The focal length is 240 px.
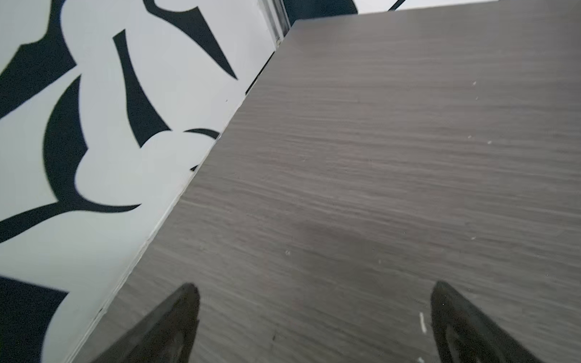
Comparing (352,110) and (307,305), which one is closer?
(307,305)

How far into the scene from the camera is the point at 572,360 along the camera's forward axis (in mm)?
116

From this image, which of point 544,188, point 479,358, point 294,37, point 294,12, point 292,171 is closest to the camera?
point 479,358

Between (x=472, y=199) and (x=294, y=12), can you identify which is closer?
(x=472, y=199)

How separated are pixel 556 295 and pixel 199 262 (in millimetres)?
247

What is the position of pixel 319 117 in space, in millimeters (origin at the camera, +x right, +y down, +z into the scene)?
(34, -70, 273)

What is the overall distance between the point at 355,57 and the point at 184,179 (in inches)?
11.23

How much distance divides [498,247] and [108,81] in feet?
1.207

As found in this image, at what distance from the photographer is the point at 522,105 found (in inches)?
7.60

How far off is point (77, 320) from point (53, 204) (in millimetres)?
116

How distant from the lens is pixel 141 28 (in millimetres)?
274

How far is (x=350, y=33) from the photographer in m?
0.350

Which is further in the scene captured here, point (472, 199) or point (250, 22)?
point (250, 22)

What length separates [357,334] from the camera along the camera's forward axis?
0.154m

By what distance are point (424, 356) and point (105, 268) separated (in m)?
0.315

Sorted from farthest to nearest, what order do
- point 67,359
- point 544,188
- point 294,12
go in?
point 294,12, point 67,359, point 544,188

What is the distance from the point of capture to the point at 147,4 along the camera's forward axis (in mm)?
275

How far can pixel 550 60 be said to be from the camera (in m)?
0.208

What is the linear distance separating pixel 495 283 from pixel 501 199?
0.187 feet

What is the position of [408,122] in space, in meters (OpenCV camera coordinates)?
(0.116, -0.054, 0.225)

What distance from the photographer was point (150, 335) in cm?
7.6

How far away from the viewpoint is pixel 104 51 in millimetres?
251

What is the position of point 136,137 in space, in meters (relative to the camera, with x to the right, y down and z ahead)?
(-0.178, -0.049, 0.293)
